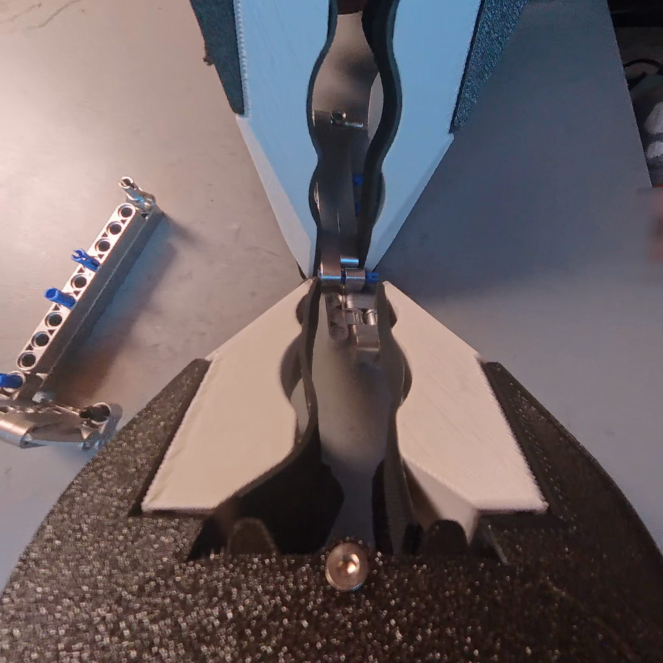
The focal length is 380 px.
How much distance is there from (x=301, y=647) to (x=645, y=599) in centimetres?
4.7

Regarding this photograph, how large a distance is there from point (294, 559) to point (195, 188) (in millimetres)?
164

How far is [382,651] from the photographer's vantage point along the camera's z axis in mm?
45

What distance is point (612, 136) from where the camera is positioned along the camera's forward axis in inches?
7.16

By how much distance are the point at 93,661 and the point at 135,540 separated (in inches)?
0.65

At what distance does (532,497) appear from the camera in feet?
0.21

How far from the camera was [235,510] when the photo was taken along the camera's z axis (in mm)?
65

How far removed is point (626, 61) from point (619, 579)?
1.267ft

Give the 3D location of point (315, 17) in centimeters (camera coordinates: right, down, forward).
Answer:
(-0.4, -8.5, 10.1)

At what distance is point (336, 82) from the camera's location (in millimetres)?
187

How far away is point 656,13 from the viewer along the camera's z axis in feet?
0.84

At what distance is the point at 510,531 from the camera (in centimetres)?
5.9

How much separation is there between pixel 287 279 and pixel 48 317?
88mm

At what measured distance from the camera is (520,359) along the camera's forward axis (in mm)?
158

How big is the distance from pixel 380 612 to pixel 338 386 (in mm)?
108

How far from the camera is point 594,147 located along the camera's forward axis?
18.1 cm

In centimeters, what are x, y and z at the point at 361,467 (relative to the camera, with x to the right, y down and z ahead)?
(1.2, 5.3, 14.8)

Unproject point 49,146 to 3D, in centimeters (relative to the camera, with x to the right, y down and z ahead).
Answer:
(-12.5, -8.3, 17.6)
